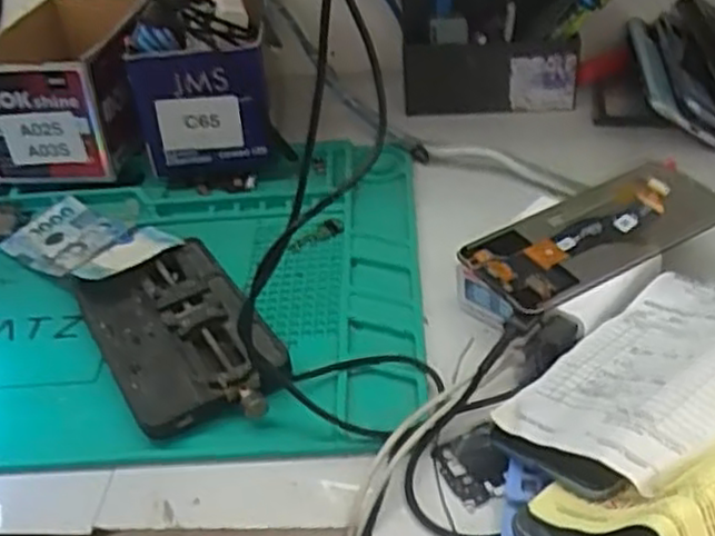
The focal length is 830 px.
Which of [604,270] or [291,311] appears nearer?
[604,270]

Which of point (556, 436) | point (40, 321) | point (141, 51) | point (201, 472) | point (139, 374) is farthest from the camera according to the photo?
point (141, 51)

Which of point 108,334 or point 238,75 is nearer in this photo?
point 108,334

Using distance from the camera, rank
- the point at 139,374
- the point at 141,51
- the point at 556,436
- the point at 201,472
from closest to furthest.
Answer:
the point at 556,436 < the point at 201,472 < the point at 139,374 < the point at 141,51

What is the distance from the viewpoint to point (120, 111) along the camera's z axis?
0.637m

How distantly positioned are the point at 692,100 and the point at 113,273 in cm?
42.1

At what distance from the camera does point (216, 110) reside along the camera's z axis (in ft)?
1.959

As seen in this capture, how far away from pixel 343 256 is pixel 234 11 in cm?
22.8

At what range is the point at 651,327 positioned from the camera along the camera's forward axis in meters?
0.437

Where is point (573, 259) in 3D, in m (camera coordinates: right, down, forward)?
(0.123, -0.005, 0.472)

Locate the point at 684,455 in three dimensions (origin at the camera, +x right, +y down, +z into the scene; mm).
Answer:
(138, 79, 348)

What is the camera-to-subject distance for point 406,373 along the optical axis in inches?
18.46

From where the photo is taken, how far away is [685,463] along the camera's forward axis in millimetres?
345

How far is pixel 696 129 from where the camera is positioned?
59.2 centimetres

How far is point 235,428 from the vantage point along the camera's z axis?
0.446 metres

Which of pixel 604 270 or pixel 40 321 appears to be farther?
pixel 40 321

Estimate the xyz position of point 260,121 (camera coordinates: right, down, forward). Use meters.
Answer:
(-0.070, -0.106, 0.603)

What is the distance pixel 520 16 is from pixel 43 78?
0.357 m

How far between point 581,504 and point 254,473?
0.544 ft

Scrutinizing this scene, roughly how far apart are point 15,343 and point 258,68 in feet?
0.791

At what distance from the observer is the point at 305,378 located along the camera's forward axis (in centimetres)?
46.1

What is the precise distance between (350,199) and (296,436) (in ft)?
0.660

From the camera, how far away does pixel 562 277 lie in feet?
1.520
